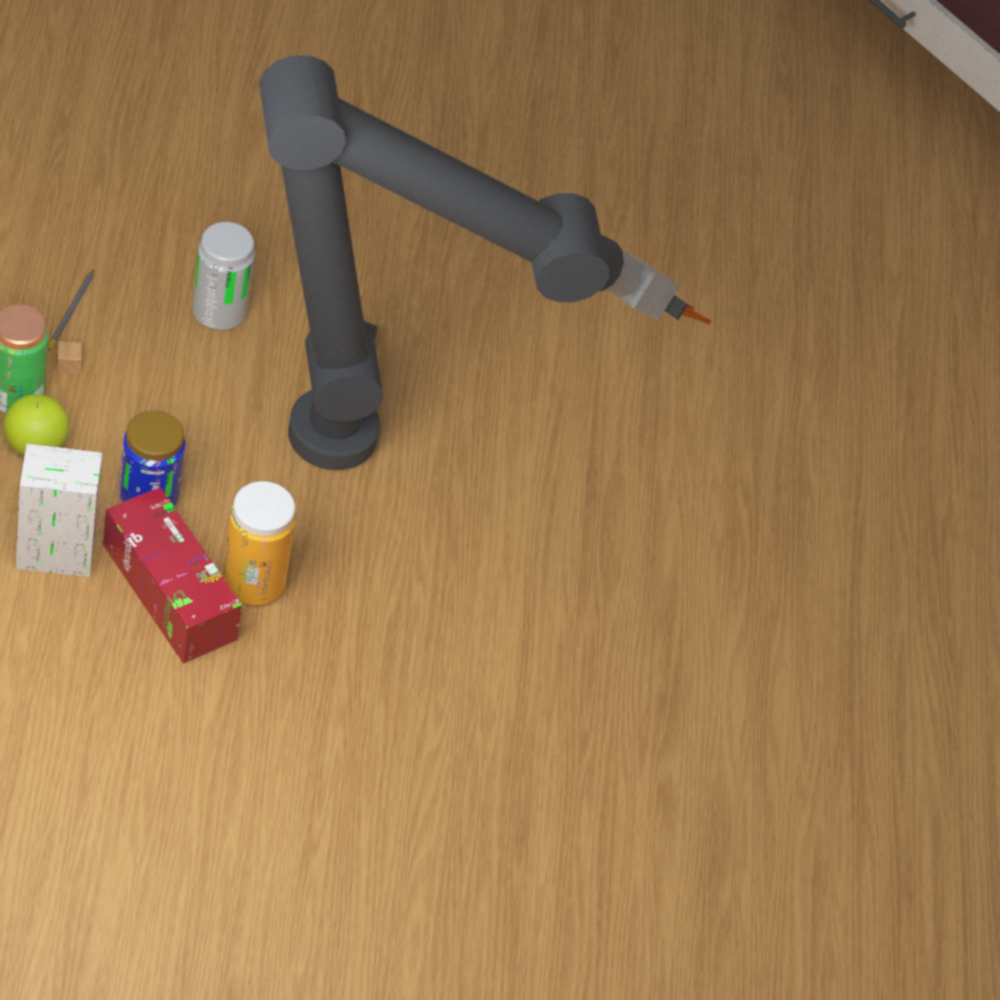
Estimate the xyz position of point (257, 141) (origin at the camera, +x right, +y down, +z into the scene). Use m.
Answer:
(-0.319, -0.472, 4.187)

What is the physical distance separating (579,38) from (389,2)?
267mm

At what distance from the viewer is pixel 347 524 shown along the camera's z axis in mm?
3820

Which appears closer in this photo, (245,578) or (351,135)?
(351,135)

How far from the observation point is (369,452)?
3872 mm

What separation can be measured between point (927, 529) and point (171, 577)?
95.9cm

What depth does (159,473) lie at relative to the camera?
12.187 ft

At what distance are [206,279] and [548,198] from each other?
0.53m

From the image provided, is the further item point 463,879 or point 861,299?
point 861,299

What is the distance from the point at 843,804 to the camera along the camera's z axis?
12.066 feet

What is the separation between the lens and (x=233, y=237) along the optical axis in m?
3.90

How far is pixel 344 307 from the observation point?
12.019ft

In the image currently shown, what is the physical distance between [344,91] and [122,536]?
2.838ft

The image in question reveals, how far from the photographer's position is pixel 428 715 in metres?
3.67

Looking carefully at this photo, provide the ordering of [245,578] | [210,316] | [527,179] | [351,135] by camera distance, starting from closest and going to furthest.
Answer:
[351,135], [245,578], [210,316], [527,179]

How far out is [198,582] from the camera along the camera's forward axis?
3646 mm

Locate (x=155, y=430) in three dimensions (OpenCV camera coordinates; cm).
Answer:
(-40.2, -8.1, 371.0)

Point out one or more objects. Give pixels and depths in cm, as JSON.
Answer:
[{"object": "jar", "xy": [152, 456], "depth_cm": 369.2}]
